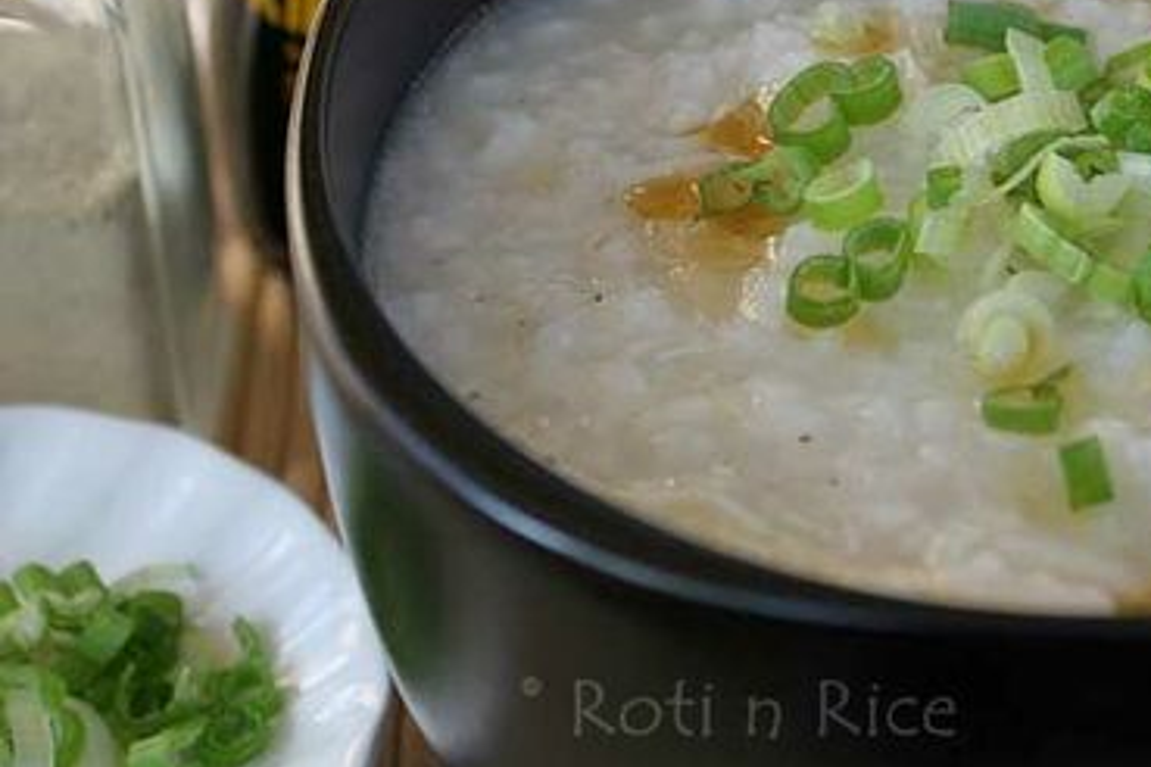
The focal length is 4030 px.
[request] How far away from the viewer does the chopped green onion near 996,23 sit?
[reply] 429 millimeters
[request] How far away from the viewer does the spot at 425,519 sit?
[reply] 364 millimeters
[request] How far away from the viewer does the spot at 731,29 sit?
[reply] 448 millimeters
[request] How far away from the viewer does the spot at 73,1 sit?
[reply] 492 millimeters
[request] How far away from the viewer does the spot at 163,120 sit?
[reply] 508 millimeters
